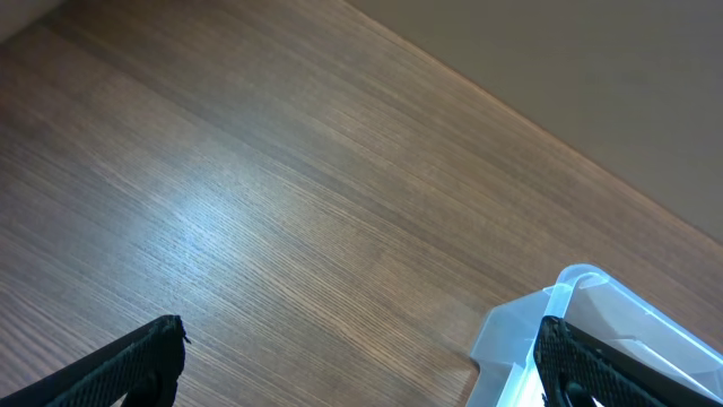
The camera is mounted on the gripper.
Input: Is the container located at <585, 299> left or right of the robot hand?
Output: right
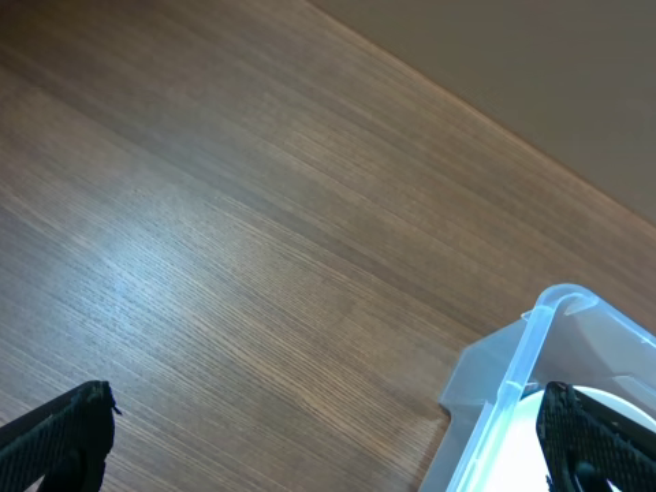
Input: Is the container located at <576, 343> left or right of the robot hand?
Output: right
